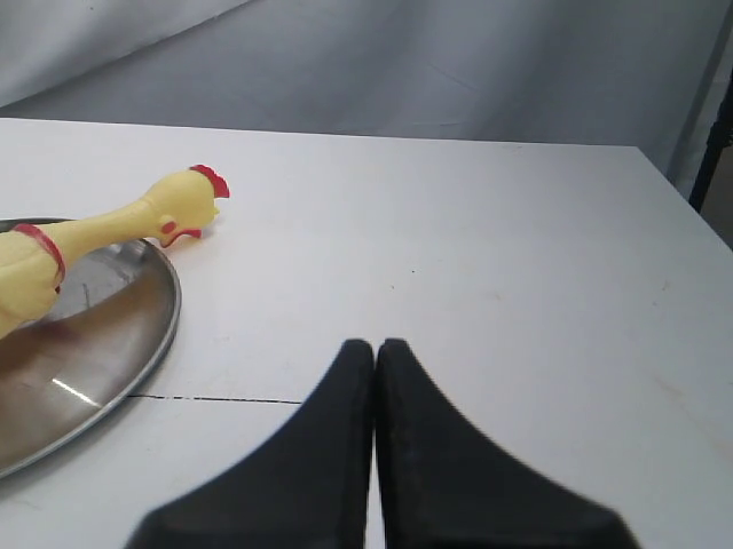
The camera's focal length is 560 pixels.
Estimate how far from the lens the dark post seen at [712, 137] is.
100.0 cm.

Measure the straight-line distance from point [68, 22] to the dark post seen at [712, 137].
107.7 cm.

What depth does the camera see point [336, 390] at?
9.2 cm.

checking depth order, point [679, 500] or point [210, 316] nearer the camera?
Point [679, 500].

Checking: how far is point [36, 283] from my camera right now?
34.3 cm.

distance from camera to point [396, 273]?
45.7 cm.

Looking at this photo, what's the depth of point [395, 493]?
6.9 cm.

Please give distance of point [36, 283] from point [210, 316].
11.0 cm.

